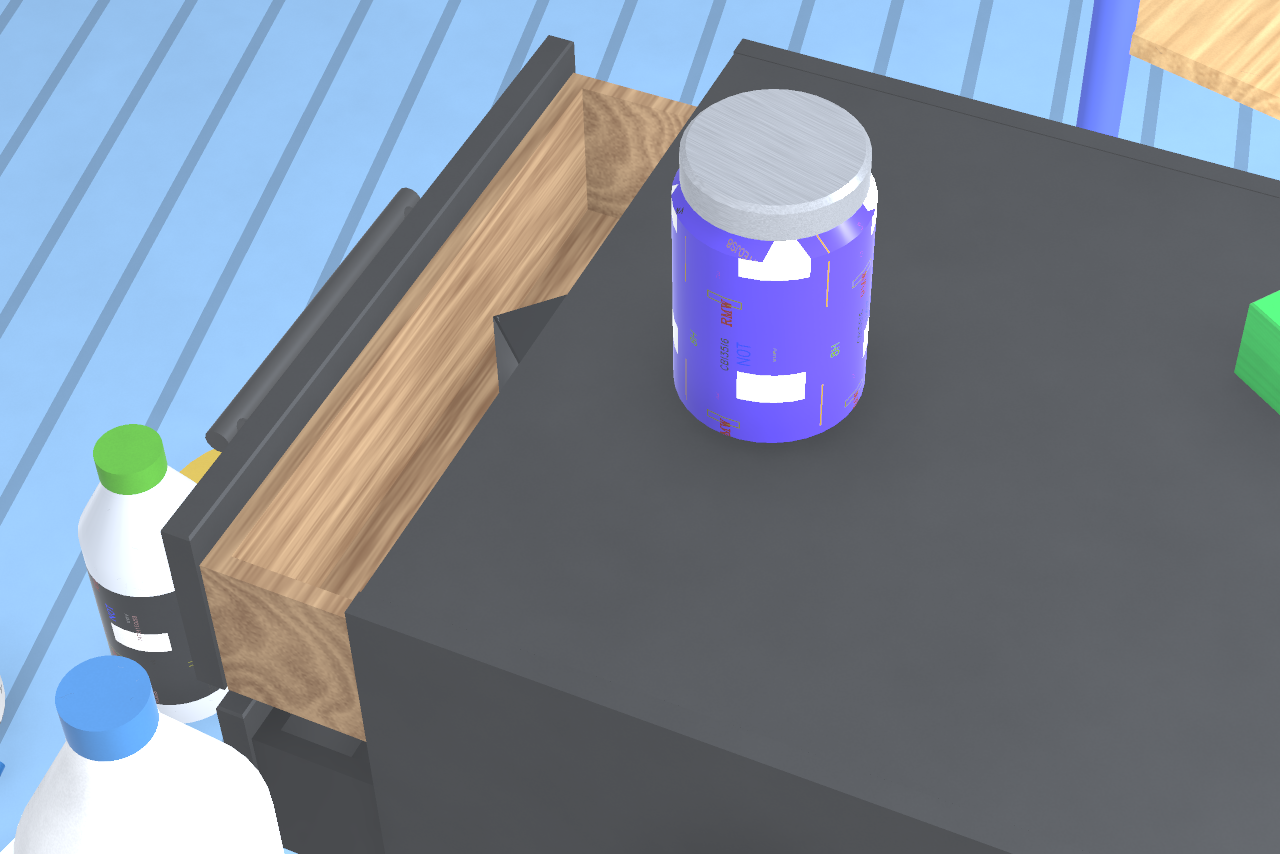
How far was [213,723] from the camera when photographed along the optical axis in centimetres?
113.8

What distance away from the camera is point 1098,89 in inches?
40.79

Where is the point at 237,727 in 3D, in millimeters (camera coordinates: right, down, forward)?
(-151, 112, 905)

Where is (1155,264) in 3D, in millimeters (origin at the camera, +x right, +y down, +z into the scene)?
(191, -60, 898)

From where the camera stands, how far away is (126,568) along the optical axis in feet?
3.472

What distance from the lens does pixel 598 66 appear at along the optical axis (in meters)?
1.475

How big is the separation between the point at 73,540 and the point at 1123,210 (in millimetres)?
574

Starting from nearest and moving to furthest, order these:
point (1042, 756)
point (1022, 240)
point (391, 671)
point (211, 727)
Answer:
point (1042, 756) < point (391, 671) < point (1022, 240) < point (211, 727)

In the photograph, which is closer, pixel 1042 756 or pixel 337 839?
pixel 1042 756

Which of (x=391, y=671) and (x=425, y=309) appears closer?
(x=391, y=671)

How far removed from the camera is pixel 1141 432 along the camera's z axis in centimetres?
83.9

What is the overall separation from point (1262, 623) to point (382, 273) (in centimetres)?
35.1

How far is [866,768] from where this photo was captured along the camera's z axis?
74.4cm

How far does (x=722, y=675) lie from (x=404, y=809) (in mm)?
155

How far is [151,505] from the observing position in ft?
3.449

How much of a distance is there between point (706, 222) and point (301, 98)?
2.395ft

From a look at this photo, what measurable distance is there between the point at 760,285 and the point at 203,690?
0.457 m

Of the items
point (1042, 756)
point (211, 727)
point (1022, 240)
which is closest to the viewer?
point (1042, 756)

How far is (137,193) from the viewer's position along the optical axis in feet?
4.597

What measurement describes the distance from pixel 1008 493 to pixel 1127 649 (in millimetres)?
74

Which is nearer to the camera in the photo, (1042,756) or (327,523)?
(1042,756)

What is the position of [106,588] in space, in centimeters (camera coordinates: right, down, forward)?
(-23.7, 7.2, 107.4)

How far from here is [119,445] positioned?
104.6 centimetres
